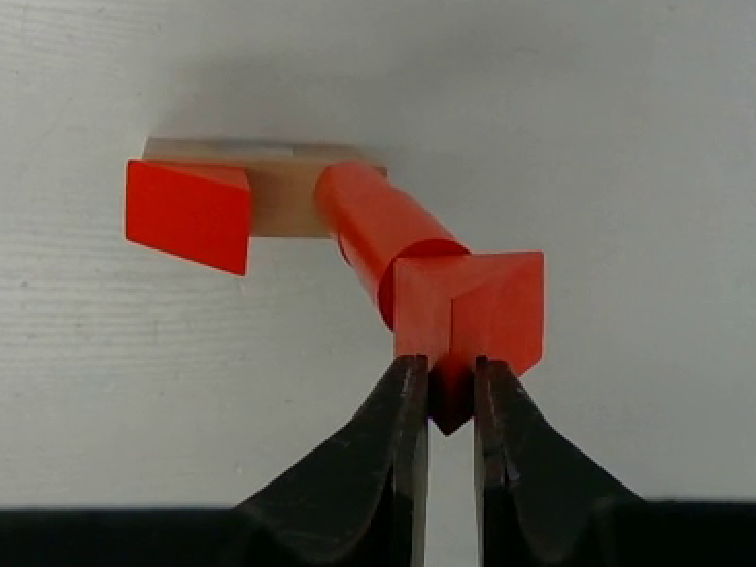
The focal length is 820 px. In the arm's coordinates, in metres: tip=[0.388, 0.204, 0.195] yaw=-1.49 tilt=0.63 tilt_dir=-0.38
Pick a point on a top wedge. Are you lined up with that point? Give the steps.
Top wedge: pixel (468, 312)
Going straight down, the gripper lands at: (442, 366)
Error right in the image ≈ 0.007 m
Error up in the image ≈ 0.008 m
Image right, in the arm's axes = (cos(yaw), sin(yaw)) = (cos(-1.49), sin(-1.49)) = (0.081, -0.997)
Image up, in the arm's axes = (-sin(yaw), cos(yaw)) = (0.997, 0.081)
Move = error right × image right + error up × image up = 0.007 × (0.081, -0.997) + 0.008 × (0.997, 0.081) = (0.009, -0.006) m
Goal = tip + move = (0.388, 0.204) + (0.009, -0.006) = (0.397, 0.198) m
Length of the move = √(0.009² + (-0.006)²) = 0.011 m
Lined up (within 0.02 m)? 0.011 < 0.02, so yes
